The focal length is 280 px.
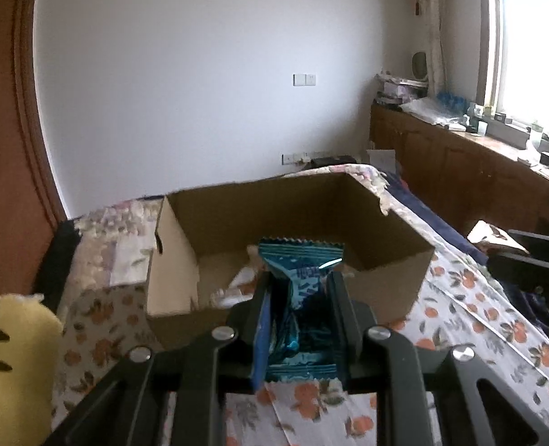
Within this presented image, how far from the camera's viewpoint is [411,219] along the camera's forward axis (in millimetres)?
986

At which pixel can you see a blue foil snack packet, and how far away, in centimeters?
(301,271), 11.6 centimeters

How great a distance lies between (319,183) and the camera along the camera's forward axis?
0.458m

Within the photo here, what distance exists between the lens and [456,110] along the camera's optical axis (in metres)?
1.479

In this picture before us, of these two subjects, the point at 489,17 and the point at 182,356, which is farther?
the point at 489,17

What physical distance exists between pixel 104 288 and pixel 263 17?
6.070 ft

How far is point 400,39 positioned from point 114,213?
238.5cm

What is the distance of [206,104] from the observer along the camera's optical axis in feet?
5.679

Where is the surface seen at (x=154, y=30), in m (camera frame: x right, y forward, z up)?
(-0.812, 1.340, 1.210)

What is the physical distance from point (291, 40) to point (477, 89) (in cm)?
136.1

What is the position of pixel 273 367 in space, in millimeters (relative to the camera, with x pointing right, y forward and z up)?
(-2, 103, -59)

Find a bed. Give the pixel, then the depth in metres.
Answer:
(463,316), 0.323 metres

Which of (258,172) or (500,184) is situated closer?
(500,184)

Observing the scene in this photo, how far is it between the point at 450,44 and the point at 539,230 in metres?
1.487

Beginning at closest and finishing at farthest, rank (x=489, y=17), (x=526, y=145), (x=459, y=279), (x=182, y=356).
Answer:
(x=182, y=356) → (x=459, y=279) → (x=526, y=145) → (x=489, y=17)

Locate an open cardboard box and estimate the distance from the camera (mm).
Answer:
(395, 285), 281 mm

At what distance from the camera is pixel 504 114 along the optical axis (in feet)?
4.005

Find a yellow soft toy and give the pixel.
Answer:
(7, 384)

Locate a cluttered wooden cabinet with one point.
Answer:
[486, 163]

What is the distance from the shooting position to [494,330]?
0.942ft

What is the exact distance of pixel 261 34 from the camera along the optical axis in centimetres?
155.9

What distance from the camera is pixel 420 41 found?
1.714 m
